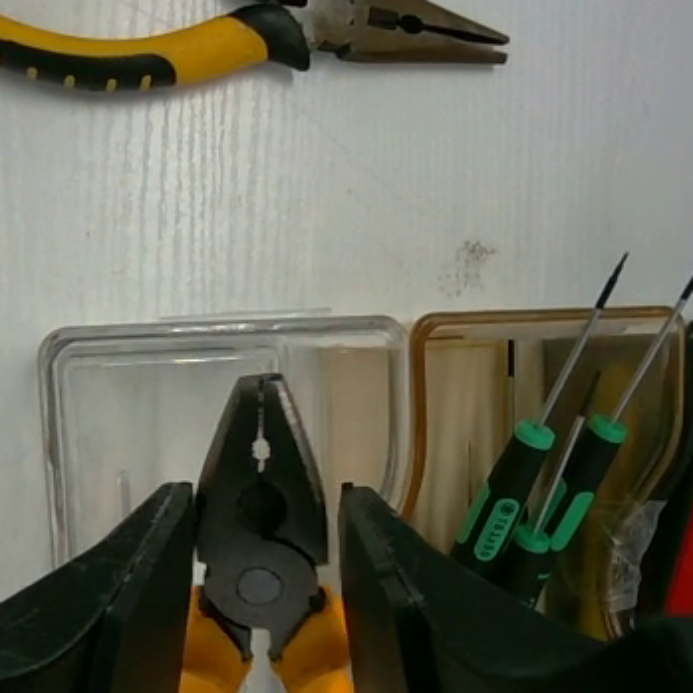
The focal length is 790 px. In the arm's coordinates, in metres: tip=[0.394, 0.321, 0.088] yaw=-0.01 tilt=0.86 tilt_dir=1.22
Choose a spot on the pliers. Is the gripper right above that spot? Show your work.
Pliers: pixel (360, 18)
Going straight down, the gripper lands at: (263, 501)
Gap right in the picture ≈ 0.055 m
Gap up in the picture ≈ 0.124 m
Picture right, in the arm's axes = (cos(yaw), sin(yaw)) = (cos(-0.01), sin(-0.01)) = (1.000, -0.010)
Picture up, in the arm's axes = (-sin(yaw), cos(yaw)) = (0.010, 1.000)
Move = gap right × picture right + gap up × picture up = 0.055 × (1.000, -0.010) + 0.124 × (0.010, 1.000) = (0.056, 0.123) m
Goal = tip + move = (0.394, 0.321) + (0.056, 0.123) = (0.450, 0.444) m
Length of the move = √(0.056² + 0.123²) = 0.135 m
Lined up (within 0.02 m)? 0.135 ≥ 0.02, so no
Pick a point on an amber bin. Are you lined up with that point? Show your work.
Amber bin: pixel (483, 366)
Going straight down, the gripper lands at: (263, 501)
Gap right in the picture ≈ 0.105 m
Gap up in the picture ≈ 0.023 m
Picture right, in the arm's axes = (cos(yaw), sin(yaw)) = (cos(-0.01), sin(-0.01)) = (1.000, -0.010)
Picture up, in the arm's axes = (-sin(yaw), cos(yaw)) = (0.010, 1.000)
Move = gap right × picture right + gap up × picture up = 0.105 × (1.000, -0.010) + 0.023 × (0.010, 1.000) = (0.105, 0.022) m
Goal = tip + move = (0.394, 0.321) + (0.105, 0.022) = (0.499, 0.343) m
Length of the move = √(0.105² + 0.022²) = 0.107 m
Lined up (within 0.02 m)? 0.107 ≥ 0.02, so no
